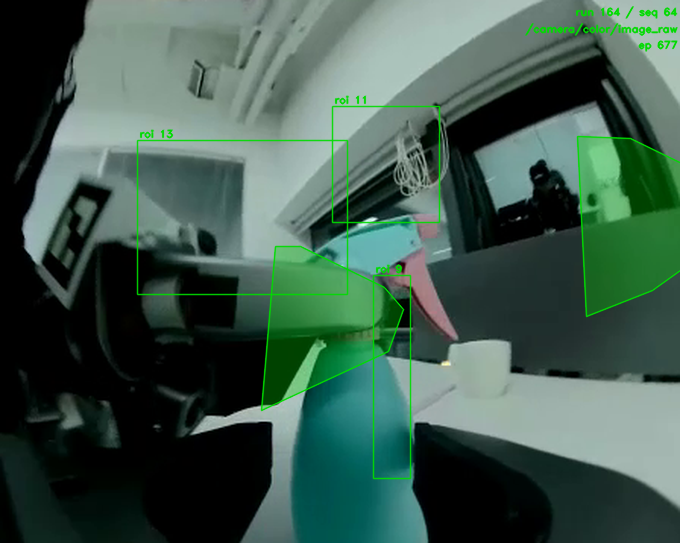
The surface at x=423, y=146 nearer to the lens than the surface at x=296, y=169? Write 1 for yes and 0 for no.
1
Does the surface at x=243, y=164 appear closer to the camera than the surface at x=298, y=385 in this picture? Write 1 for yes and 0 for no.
0
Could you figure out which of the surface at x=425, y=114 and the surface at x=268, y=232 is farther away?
The surface at x=268, y=232
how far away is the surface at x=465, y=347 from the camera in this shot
Roughly 13.3 inches
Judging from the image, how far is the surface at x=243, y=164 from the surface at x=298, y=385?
Roughly 79.4 inches
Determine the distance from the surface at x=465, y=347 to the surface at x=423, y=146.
Roughly 39.2 inches
